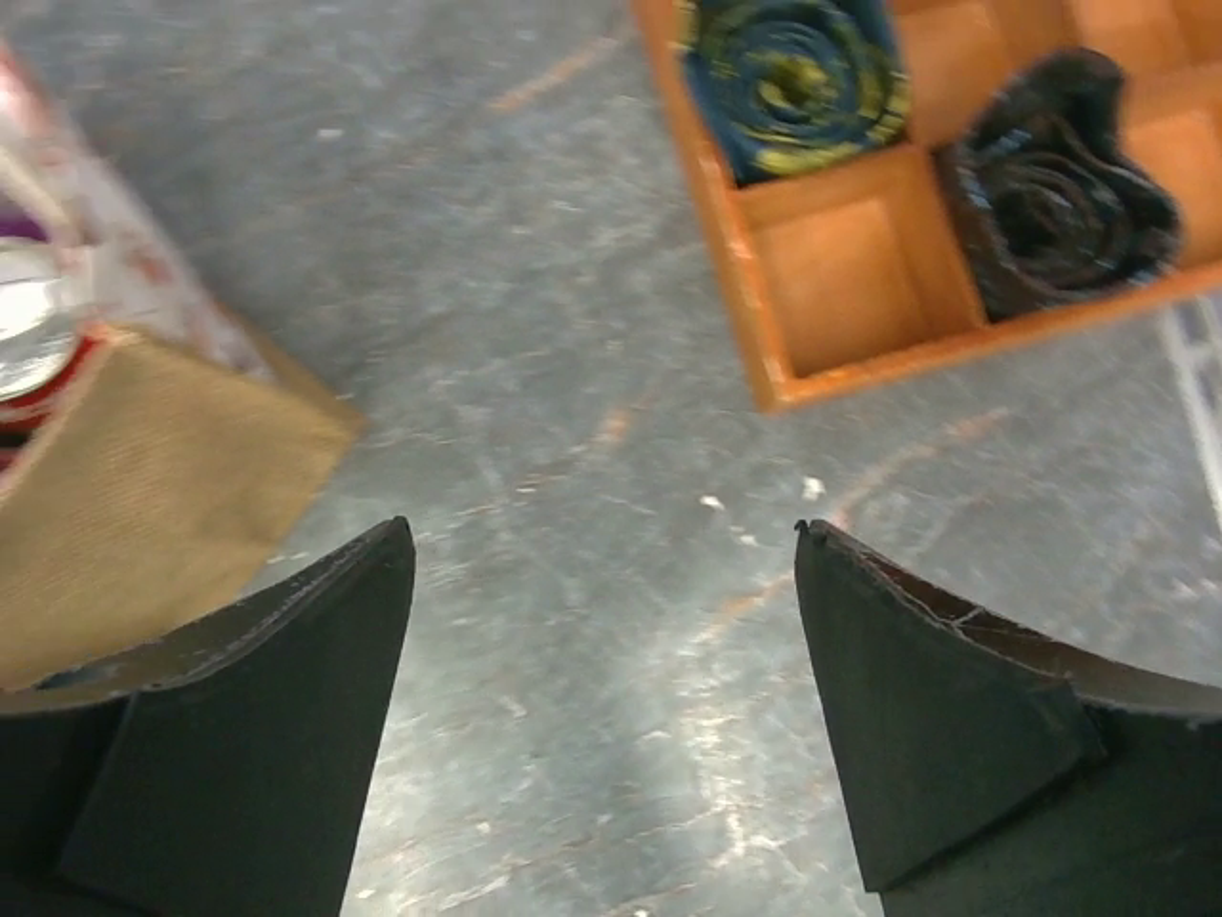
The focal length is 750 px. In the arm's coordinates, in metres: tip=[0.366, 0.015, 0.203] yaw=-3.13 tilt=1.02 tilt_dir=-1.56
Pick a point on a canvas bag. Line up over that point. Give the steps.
Canvas bag: pixel (188, 444)
Spot straight below the gripper: (602, 554)
Offset right in the image ≈ -0.141 m
Offset up in the image ≈ 0.035 m
Image right, in the arm's axes = (cos(yaw), sin(yaw)) = (cos(-3.13), sin(-3.13)) = (-1.000, -0.012)
Image up, in the arm's axes = (-sin(yaw), cos(yaw)) = (0.012, -1.000)
Move = offset right · image right + offset up · image up = -0.141 · (-1.000, -0.012) + 0.035 · (0.012, -1.000) = (0.141, -0.033) m
Target = tip + move = (0.366, 0.015) + (0.141, -0.033) = (0.507, -0.018) m
Length of the move = √(0.141² + (-0.033)²) = 0.145 m
Lined up to begin with (within 0.02 m)? 0.145 ≥ 0.02, so no
